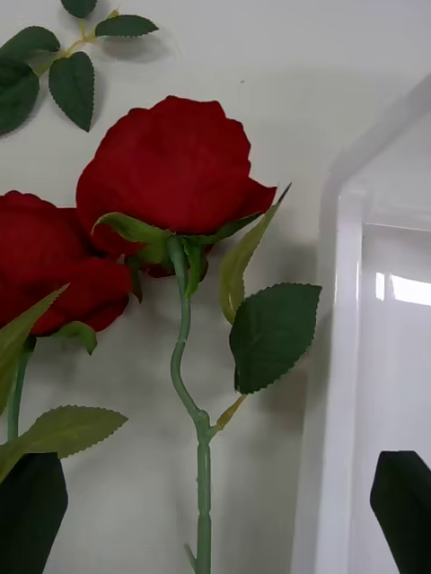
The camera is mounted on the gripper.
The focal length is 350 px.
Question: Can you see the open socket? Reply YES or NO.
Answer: NO

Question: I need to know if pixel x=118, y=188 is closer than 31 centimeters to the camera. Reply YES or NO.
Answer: YES

